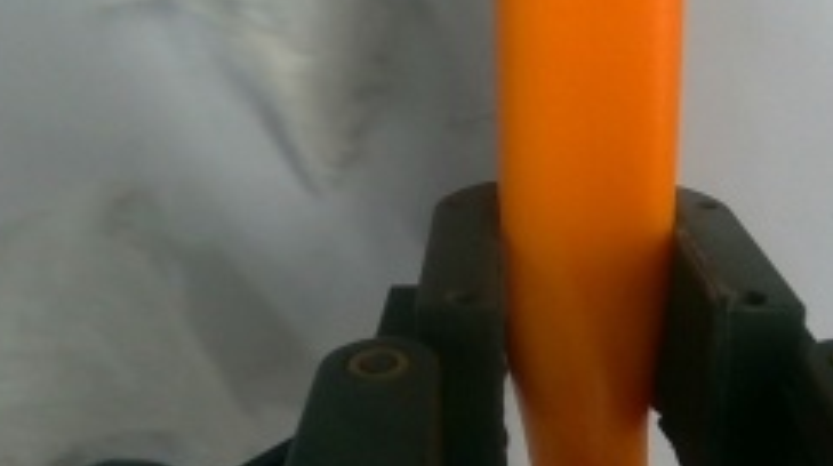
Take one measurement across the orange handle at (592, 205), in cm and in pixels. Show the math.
Real size ≈ 2.1 cm
Edge pixels: (502, 205), (673, 205)
Size in the image = 673 - 502 = 171 px
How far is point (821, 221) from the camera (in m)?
0.177
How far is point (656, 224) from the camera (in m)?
0.089
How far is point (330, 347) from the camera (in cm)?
14.5
